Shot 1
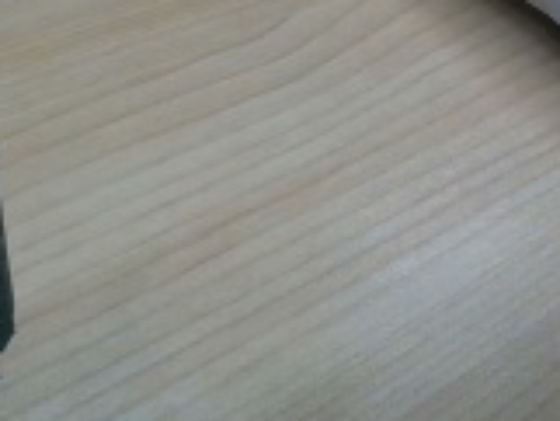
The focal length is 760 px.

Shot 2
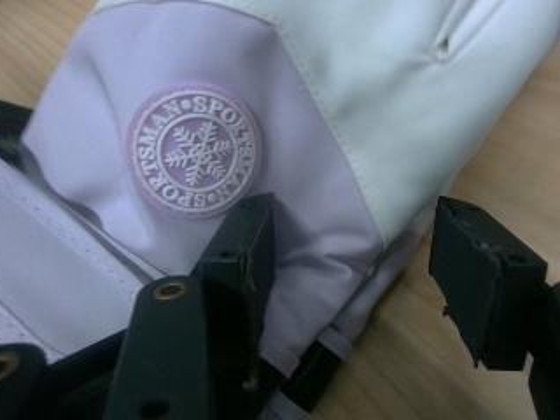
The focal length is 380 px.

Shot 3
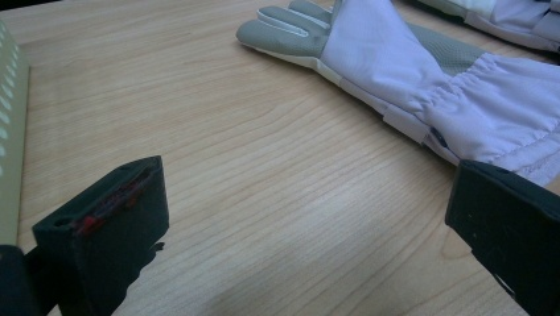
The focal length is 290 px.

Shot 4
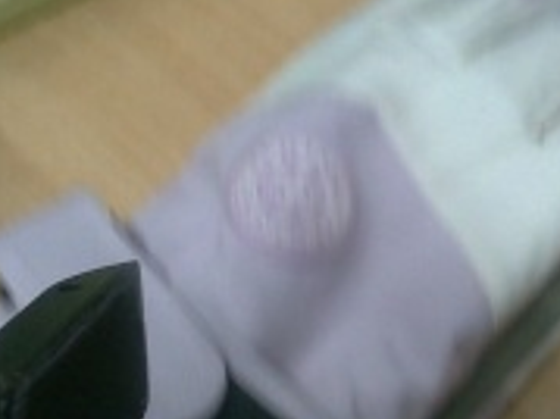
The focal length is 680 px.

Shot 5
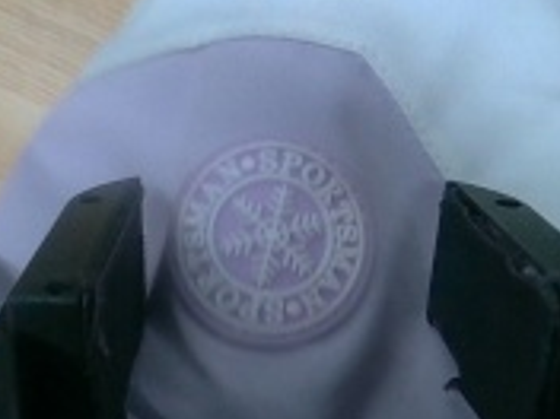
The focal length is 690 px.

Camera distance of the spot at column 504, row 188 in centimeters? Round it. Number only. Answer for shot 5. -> 10
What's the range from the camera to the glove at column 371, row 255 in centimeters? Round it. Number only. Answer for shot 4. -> 15
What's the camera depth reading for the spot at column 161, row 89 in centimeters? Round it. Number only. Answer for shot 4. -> 30
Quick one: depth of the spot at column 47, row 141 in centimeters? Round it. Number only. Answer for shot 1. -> 17
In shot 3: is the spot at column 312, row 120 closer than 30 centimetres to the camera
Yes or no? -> Yes.
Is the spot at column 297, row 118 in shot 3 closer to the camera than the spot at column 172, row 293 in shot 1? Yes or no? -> No.
